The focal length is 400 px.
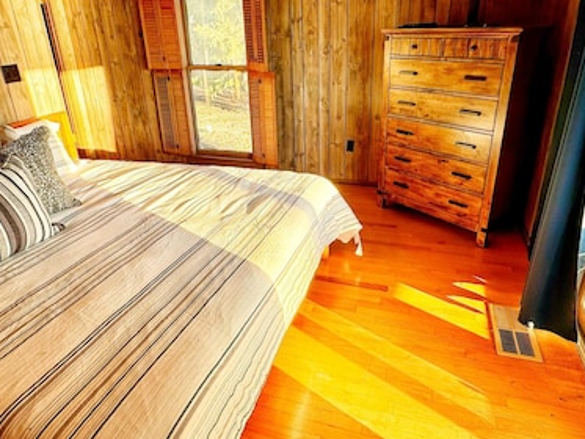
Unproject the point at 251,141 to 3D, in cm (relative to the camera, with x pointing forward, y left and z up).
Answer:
(389, 40, 80)

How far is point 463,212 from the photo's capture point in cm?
266

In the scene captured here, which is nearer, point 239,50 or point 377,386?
point 377,386

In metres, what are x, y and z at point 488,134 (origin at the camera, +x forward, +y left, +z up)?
(2.38, -1.21, 0.54)

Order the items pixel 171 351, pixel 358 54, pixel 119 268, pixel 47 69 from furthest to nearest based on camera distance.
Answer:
1. pixel 358 54
2. pixel 47 69
3. pixel 119 268
4. pixel 171 351

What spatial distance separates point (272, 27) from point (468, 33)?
1.81m

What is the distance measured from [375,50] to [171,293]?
9.03 feet

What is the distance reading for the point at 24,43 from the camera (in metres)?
2.42

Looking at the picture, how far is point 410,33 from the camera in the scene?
8.21 feet

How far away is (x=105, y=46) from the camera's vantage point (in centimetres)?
401

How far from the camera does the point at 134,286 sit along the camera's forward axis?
137 centimetres

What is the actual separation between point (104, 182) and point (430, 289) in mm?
1960

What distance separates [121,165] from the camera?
2.57 metres

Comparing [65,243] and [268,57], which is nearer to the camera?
[65,243]

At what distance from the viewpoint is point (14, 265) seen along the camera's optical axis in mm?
1510

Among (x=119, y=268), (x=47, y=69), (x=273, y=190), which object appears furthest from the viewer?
(x=47, y=69)

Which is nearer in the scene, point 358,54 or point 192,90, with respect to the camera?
point 358,54

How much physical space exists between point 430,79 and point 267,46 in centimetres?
158

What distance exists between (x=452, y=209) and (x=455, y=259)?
380 mm

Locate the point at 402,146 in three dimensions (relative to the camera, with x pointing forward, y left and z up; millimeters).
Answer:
(2885, -818, 560)

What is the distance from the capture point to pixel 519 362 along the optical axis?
70.6 inches

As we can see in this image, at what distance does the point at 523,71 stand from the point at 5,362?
8.91 feet

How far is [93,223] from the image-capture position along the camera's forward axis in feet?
5.92
